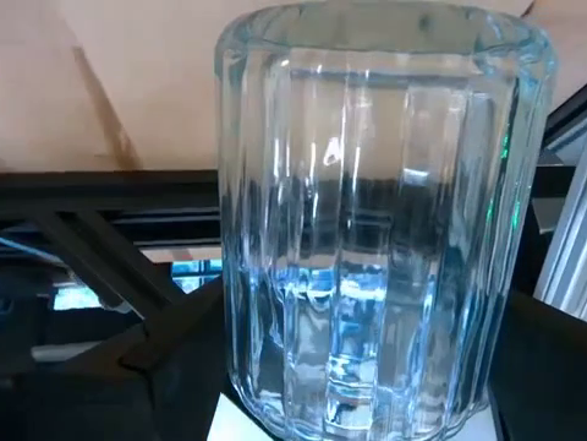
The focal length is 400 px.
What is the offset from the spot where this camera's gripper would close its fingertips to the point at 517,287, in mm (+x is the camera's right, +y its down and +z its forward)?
(96, 14, 84)

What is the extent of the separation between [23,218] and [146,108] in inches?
3.40

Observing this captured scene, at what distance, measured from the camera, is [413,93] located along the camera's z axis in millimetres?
65

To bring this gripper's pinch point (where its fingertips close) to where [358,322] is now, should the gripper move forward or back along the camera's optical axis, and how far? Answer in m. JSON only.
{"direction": "back", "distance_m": 0.031}

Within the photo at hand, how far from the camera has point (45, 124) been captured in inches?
6.35

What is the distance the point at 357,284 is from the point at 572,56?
0.425 ft

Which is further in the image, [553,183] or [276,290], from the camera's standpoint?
[553,183]

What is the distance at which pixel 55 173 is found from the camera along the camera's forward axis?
0.644 ft

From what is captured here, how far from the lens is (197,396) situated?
8.0cm

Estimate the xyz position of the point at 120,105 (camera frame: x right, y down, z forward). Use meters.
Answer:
(-0.064, -0.043, 0.153)

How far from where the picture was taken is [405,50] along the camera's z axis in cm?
6.5

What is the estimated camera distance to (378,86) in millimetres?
65

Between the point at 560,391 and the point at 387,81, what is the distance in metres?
0.063

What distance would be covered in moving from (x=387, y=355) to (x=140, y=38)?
114 millimetres

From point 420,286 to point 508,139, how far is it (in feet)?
0.102

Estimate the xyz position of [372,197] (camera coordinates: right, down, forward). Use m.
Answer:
(0.014, -0.004, 0.071)

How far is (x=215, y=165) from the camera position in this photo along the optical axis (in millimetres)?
201

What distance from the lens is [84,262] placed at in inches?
7.20

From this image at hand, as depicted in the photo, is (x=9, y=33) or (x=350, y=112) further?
(x=9, y=33)

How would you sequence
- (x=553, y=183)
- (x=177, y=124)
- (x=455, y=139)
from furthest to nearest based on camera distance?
(x=553, y=183), (x=177, y=124), (x=455, y=139)

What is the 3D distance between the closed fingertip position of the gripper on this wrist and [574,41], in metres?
0.115

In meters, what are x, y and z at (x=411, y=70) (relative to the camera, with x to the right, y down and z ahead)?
(0.019, -0.024, 0.063)

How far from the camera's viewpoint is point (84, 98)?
0.148m

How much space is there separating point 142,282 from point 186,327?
0.118m

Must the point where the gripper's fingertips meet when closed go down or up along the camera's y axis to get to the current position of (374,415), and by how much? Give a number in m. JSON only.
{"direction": "down", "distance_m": 0.021}

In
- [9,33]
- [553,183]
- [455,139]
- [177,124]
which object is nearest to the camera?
[455,139]
